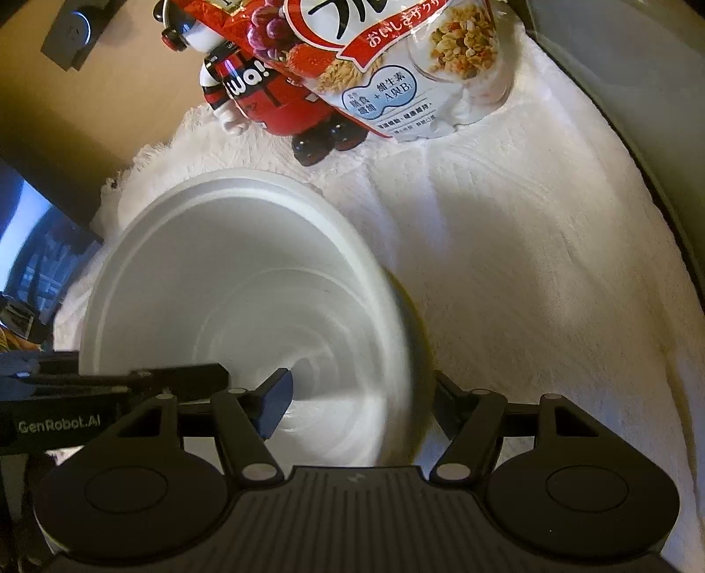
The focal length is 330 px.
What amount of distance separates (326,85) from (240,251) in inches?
6.25

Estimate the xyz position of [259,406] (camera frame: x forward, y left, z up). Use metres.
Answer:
(0.093, 0.029, -0.033)

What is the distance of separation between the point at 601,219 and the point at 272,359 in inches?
7.52

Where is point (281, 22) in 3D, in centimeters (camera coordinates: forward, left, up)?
(16.4, 5.1, 18.9)

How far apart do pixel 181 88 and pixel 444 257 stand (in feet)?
1.306

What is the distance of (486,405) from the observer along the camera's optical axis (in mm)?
82

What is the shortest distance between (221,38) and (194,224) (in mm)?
185

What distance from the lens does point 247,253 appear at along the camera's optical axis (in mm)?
136

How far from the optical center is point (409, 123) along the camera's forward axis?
0.226 m

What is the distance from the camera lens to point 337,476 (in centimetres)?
5.5

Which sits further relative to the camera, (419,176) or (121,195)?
(121,195)

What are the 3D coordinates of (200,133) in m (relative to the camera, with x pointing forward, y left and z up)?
(0.365, 0.206, 0.218)

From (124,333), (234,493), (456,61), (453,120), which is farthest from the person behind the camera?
(453,120)

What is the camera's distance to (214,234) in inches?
4.95

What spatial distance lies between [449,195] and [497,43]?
144 mm

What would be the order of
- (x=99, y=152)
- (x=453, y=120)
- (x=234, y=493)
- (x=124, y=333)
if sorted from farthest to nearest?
(x=99, y=152) → (x=453, y=120) → (x=124, y=333) → (x=234, y=493)

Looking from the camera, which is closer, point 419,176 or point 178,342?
point 178,342

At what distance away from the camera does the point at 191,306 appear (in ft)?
0.468

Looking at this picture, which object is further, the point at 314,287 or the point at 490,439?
the point at 314,287

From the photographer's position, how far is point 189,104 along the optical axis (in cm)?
35.0

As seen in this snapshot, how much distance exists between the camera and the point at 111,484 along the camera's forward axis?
0.041 metres

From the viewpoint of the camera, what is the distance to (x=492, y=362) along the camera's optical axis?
156 mm

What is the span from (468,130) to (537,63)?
8.7 cm
